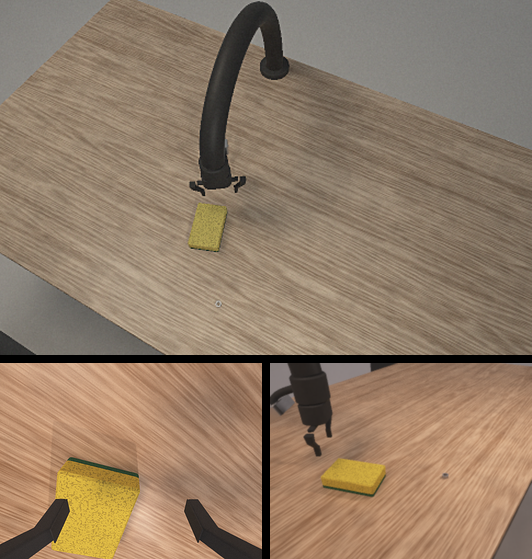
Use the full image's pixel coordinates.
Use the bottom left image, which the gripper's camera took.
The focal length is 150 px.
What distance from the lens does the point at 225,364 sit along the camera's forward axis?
0.380 feet

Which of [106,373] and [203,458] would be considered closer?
[106,373]

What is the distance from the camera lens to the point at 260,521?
0.643 feet

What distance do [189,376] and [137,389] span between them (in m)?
0.041

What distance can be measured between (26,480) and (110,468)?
0.308 feet

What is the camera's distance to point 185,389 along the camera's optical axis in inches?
4.88

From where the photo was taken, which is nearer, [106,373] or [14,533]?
[106,373]

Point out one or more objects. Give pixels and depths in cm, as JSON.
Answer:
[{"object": "sponge", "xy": [94, 507], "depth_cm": 14.6}]

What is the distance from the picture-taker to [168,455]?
15.2cm

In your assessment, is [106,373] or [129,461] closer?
[106,373]

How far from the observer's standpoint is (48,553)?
0.227 meters

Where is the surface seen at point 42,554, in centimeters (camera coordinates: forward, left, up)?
(22.9, 13.2, -14.1)

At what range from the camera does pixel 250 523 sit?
198 millimetres

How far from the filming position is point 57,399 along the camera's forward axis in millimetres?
127

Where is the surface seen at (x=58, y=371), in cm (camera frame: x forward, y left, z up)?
(11.8, 5.6, 6.9)

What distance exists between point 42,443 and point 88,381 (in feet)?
0.239

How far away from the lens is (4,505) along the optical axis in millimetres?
182

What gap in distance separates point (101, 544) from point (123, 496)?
75 mm
